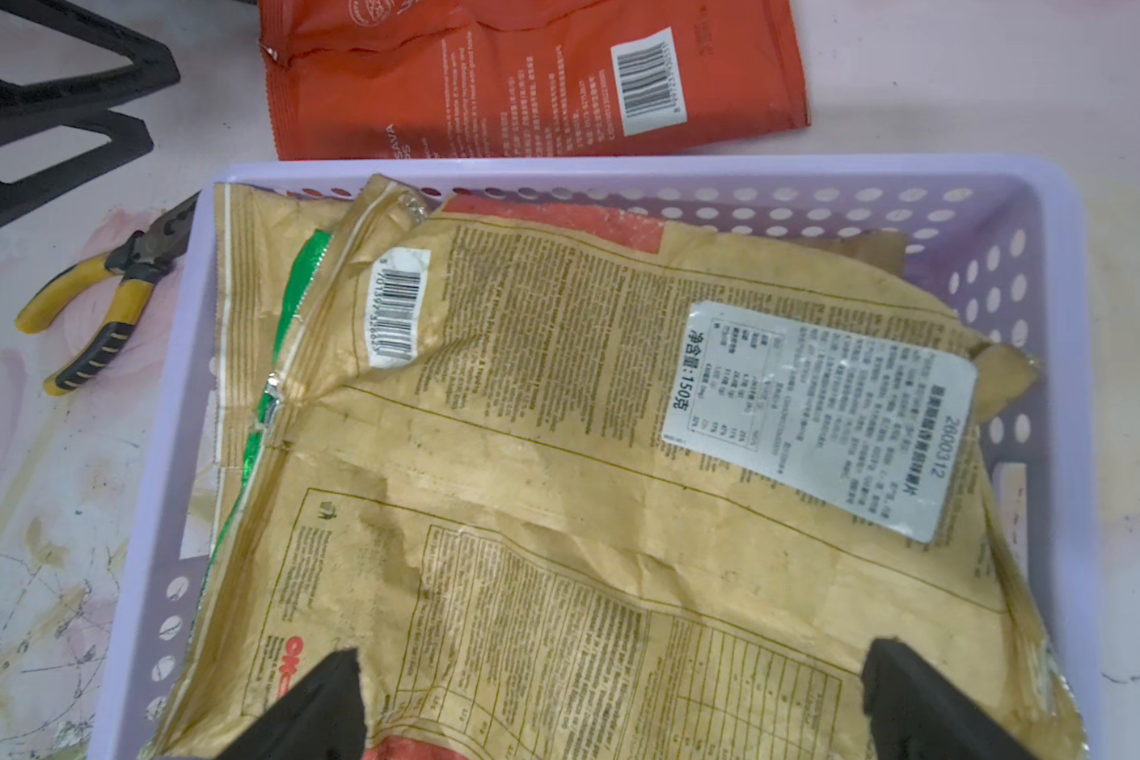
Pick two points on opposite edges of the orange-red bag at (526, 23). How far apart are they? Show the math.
Physical size ≈ 28.5 cm
Edge pixels: (263, 25), (791, 21)
Size in pixels = √((791 - 263)² + (25 - 21)²) = 528 px
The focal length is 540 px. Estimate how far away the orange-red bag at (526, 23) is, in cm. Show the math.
Depth = focal length · physical size / size in pixels = 540 · 28.5 / 528 = 29.1 cm
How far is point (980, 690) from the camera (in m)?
0.151
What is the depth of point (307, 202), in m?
0.240
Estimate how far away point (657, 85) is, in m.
0.276
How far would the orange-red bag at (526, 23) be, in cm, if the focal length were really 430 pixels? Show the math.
Depth = focal length · physical size / size in pixels = 430 · 28.5 / 528 = 23.2 cm
